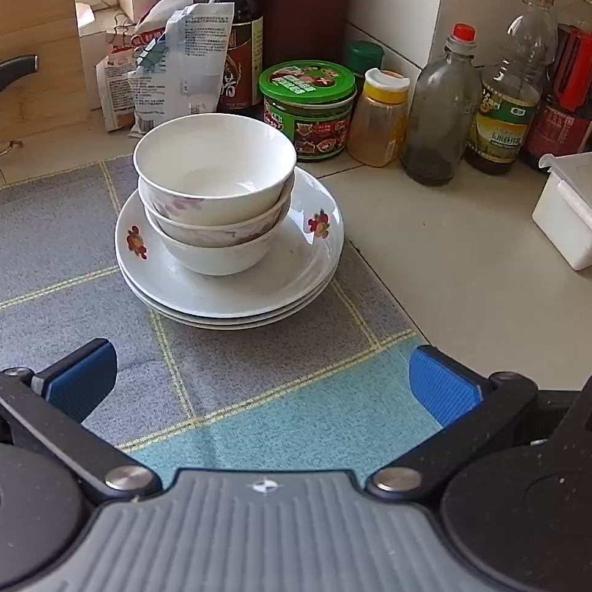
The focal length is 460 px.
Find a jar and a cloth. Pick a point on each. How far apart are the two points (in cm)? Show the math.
Jar: at (308, 108), depth ≈ 43.0 cm
Cloth: at (35, 262), depth ≈ 37.4 cm
Gap in the image plane ≈ 29.2 cm
Depth gap = 43.0 − 37.4 = 5.6 cm
Distance = √(gap in the image plane² + depth gap²) = √(29.2² + 5.6²) = 29.7 cm
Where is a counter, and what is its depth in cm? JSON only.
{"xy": [463, 249], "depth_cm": 39.7}
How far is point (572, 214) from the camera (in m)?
0.362
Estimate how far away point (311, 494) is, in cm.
5.1
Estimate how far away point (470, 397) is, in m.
0.093
